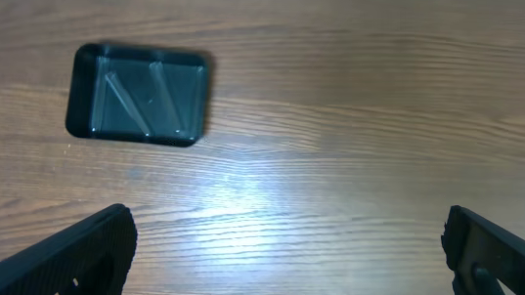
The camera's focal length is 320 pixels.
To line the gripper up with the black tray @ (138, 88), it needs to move 8.9 in left.
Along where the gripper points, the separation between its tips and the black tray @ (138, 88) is 14.3 in.
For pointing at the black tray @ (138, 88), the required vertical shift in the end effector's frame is down.
